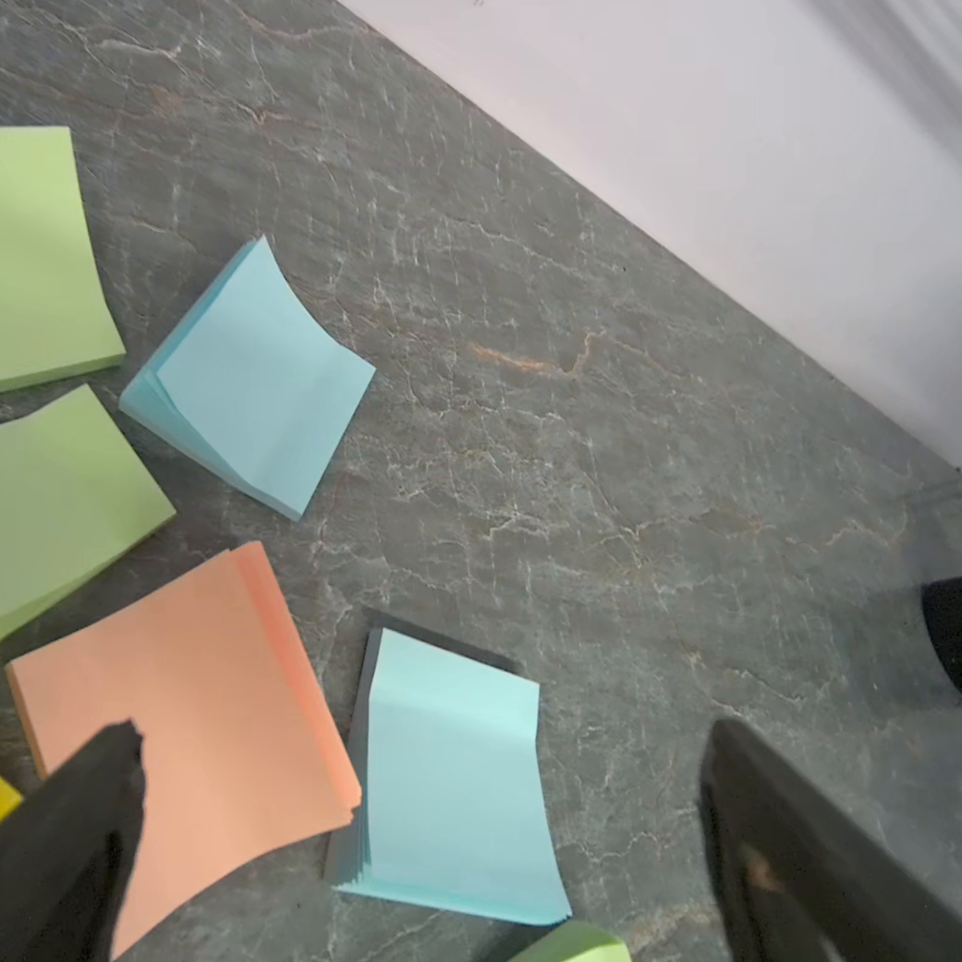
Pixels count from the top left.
Tool tip up/down in camera frame to the pale blue page at (x=459, y=822):
down
L/R offset from the jaws to the pale blue page at (x=459, y=822):
right: 17 mm
the pale blue page at (x=459, y=822) approach depth from fingertips:
64 mm
